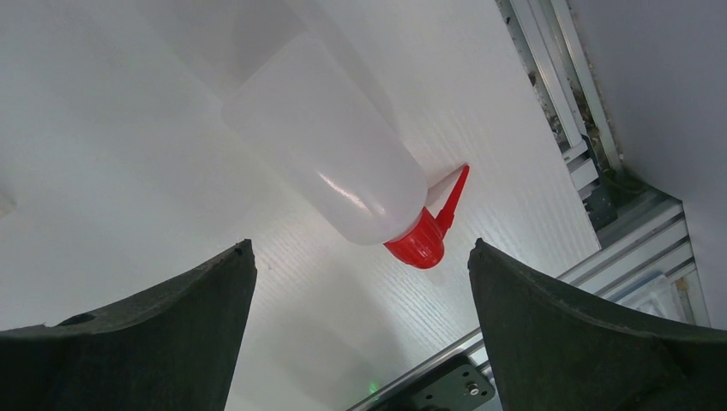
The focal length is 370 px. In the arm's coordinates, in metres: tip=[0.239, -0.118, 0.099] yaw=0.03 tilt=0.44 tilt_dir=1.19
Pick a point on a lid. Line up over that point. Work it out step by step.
Lid: at (417, 248)
Where the gripper would land: (349, 204)
Offset right in the image ≈ 0.041 m
Offset up in the image ≈ -0.038 m
Image right, in the arm's axes = (cos(yaw), sin(yaw)) = (cos(0.03), sin(0.03)) = (1.000, 0.030)
Image up, in the arm's axes = (-sin(yaw), cos(yaw)) = (-0.030, 1.000)
Move = offset right × image right + offset up × image up = 0.041 × (1.000, 0.030) + (-0.038) × (-0.030, 1.000) = (0.042, -0.037) m
Target = tip + move = (0.239, -0.118) + (0.042, -0.037) = (0.281, -0.155) m
Distance to move = √(0.042² + (-0.037)²) = 0.056 m
Lined up to begin with (within 0.02 m)? 0.056 ≥ 0.02, so no
